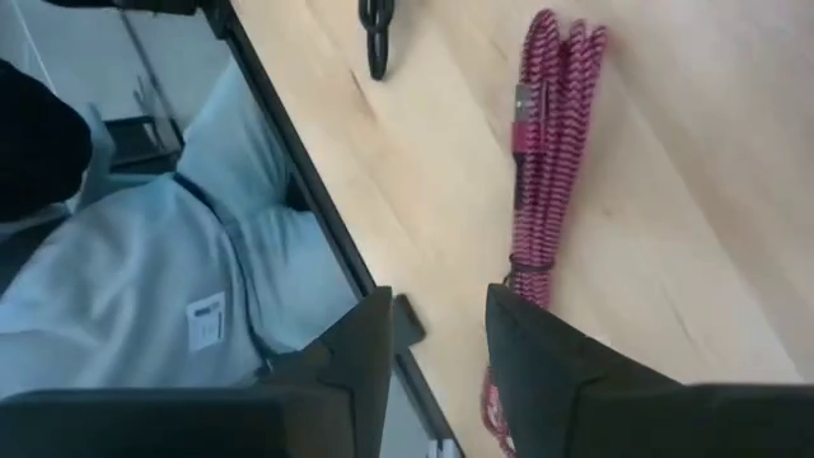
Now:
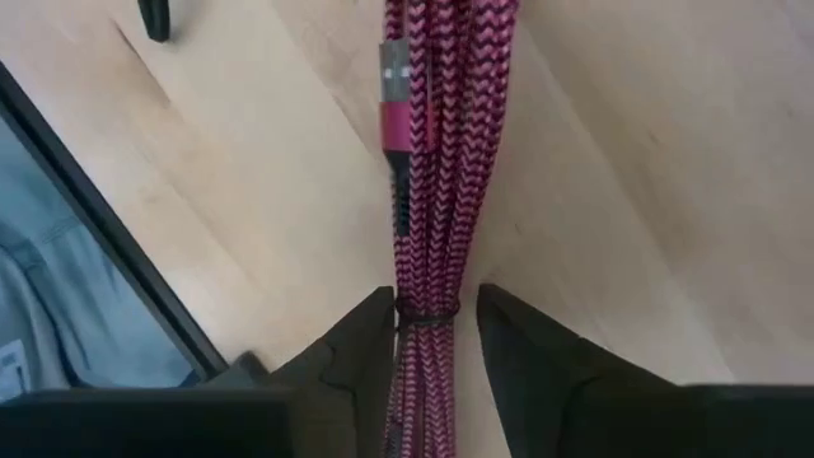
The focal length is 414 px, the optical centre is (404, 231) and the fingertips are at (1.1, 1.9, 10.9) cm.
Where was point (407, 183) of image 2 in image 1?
[523, 174]
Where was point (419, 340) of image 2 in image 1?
[522, 282]
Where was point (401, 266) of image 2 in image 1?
[516, 231]
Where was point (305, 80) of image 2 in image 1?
[466, 105]
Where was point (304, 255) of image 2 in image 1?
[452, 224]
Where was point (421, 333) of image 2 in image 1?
[525, 278]
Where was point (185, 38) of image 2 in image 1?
[393, 77]
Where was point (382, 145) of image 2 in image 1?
[512, 147]
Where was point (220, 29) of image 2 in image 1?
[416, 73]
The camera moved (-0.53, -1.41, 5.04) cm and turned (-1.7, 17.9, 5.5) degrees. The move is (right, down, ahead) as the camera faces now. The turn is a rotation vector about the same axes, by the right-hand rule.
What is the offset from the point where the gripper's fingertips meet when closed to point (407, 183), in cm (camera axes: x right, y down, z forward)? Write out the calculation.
Match in image 1: (523, 174)
Lens distortion: small, but the shift is too small to rely on once the turn is undone
Depth ≈ 9.0 cm
Right of the camera = (x - centre x) * depth / focal length = (407 - 404) * 9.0 / 414 = 0.1 cm
Down from the camera = (y - centre y) * depth / focal length = (183 - 231) * 9.0 / 414 = -1.0 cm
From the fingertips = (right, down, depth) - fingertips = (0.1, -1.0, 9.0) - (1.1, 1.9, 10.9) = (-1.0, -2.9, -1.9) cm
Between the fingers? no
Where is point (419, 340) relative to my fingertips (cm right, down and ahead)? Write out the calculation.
Match in image 1: (522, 282)
Lens distortion: small
Without the rotation = (522, 282) rotated by (1.7, -17.9, -5.5) degrees = (393, 263)
Shift in y = 263 - 340 = -77 px
Pixels from centre = 263 - 231 = 32 px
Depth = (focal length * move down - pixels from centre * move ahead) / shift = (414 * (-1.41) - 32 * 5.04) / (-77) = (-583.74 - 161.28) / (-77) = -745.02 / (-77) = 9.7 cm
Right of the camera = (x - centre x) * depth / focal length = (419 - 404) * 9.7 / 414 = 0.4 cm
Down from the camera = (y - centre y) * depth / focal length = (340 - 231) * 9.7 / 414 = 2.6 cm
From the fingertips = (right, down, depth) - fingertips = (0.4, 2.6, 9.7) - (1.1, 1.9, 10.9) = (-0.7, 0.7, -1.2) cm
Between the fingers? yes
